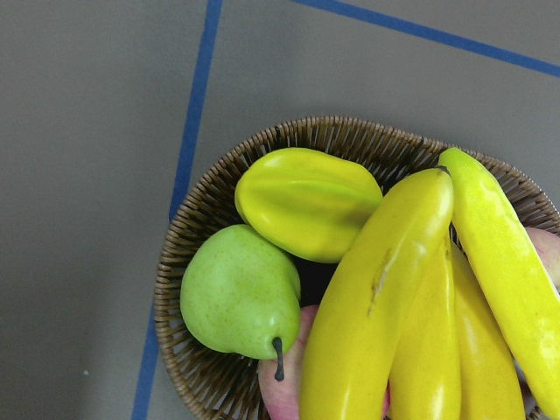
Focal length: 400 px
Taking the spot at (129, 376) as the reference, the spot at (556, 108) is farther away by 8 cm.
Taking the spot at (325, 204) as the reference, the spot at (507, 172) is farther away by 6 cm.
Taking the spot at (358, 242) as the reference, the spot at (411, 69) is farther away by 10 cm.
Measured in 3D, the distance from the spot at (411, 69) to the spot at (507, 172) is 11 cm.
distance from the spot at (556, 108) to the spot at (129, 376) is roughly 41 cm
